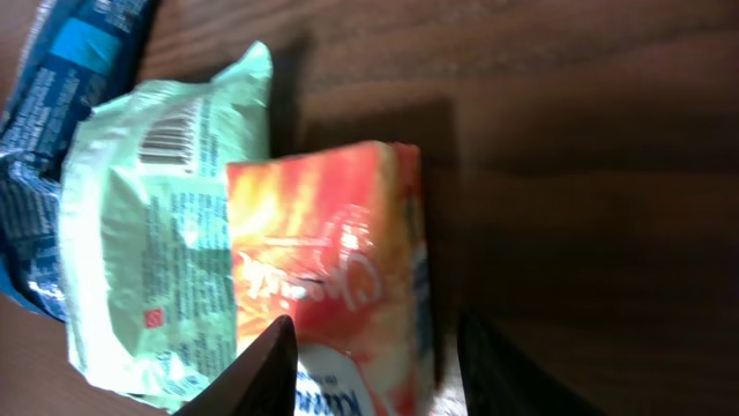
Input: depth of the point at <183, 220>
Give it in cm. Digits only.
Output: 11.1
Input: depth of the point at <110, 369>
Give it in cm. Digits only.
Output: 10.6
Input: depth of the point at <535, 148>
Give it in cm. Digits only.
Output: 9.2
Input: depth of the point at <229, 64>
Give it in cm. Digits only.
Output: 14.4
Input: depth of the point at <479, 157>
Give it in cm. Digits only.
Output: 9.9
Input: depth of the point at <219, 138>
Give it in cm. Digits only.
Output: 10.9
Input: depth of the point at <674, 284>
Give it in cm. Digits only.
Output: 7.9
